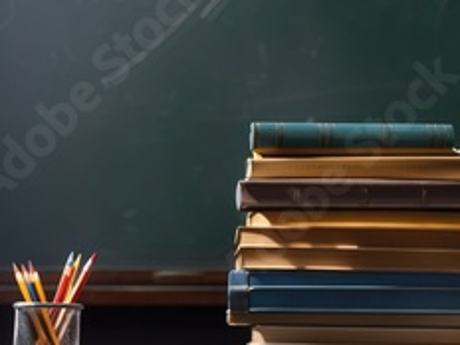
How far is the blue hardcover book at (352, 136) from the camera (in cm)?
156.2
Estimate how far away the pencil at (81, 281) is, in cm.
167.3
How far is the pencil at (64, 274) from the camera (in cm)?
165.1
